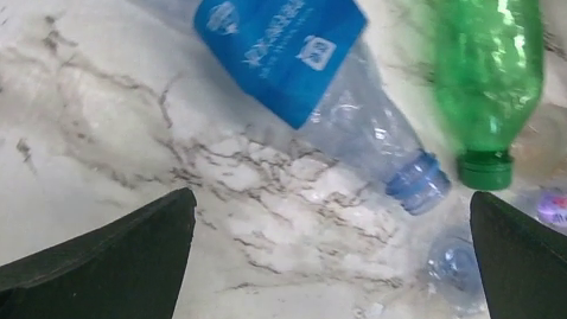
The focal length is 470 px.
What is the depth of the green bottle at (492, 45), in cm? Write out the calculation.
Actual size ≈ 5.9 cm
Edges: (437, 44), (542, 46)
Size in pixels = sqrt((542 - 437)^2 + (46 - 44)^2) = 105 px
Distance = focal length * actual size / size in pixels = 470 * 5.9 / 105 = 26.4 cm
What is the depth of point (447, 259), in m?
0.282
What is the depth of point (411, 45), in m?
0.285
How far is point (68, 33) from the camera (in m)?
0.193
